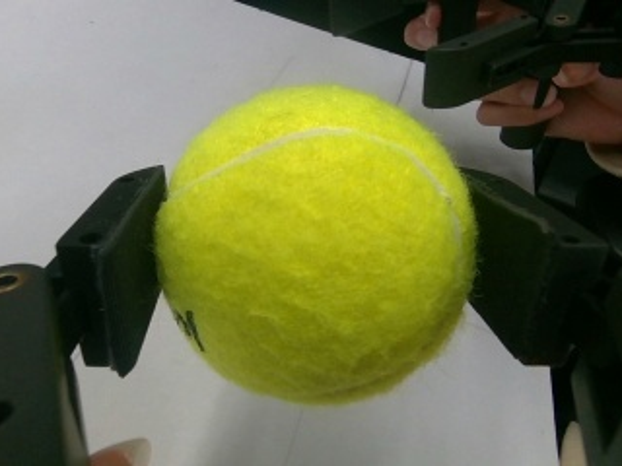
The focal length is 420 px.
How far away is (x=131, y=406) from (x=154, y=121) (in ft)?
0.580

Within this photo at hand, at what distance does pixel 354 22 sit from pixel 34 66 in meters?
0.214

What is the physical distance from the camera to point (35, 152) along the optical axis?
0.721ft

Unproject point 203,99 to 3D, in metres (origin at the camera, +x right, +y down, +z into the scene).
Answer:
(-0.075, -0.092, 0.284)

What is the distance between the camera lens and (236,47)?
33.6 centimetres

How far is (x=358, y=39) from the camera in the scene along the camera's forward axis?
387 millimetres

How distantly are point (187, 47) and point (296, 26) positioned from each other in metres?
0.109

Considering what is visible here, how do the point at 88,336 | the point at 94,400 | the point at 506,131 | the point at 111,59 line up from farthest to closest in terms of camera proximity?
the point at 111,59 → the point at 506,131 → the point at 94,400 → the point at 88,336

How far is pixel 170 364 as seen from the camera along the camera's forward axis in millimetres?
165

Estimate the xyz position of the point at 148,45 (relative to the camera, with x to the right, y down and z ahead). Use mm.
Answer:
(-124, -143, 310)

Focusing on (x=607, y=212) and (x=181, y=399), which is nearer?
(x=181, y=399)

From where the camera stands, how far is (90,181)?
0.216m

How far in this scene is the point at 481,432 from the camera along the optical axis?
0.598ft

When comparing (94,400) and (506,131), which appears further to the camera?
(506,131)

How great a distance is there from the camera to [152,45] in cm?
31.2

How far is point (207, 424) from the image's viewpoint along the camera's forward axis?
0.155 m

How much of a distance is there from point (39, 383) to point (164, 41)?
0.329 metres

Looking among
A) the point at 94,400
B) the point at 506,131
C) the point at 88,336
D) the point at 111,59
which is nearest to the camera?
the point at 88,336

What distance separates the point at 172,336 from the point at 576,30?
19.6cm

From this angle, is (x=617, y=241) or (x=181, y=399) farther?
(x=617, y=241)

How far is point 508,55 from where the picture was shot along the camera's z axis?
156mm

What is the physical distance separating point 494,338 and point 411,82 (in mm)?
226

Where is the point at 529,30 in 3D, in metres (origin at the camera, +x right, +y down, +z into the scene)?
(0.077, -0.072, 0.155)
